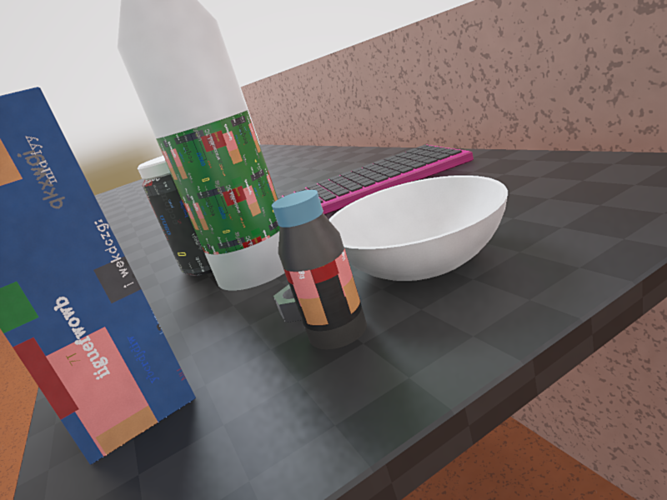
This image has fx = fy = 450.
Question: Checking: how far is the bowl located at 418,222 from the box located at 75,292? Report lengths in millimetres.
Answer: 290

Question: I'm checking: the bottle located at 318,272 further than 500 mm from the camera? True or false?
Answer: false

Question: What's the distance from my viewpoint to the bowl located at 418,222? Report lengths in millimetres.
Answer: 422

